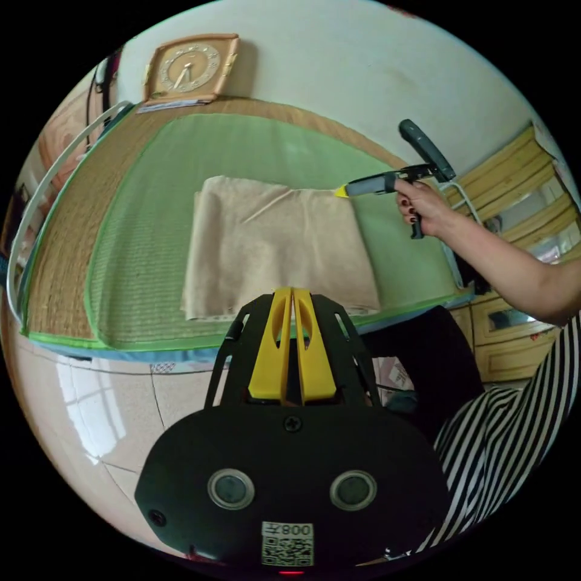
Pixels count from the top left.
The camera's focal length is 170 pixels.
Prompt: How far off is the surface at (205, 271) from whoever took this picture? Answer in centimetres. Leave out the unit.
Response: 25.5

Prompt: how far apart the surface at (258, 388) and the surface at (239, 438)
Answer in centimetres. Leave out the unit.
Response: 2.2

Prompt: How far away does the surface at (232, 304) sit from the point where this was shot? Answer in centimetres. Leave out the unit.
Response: 26.9

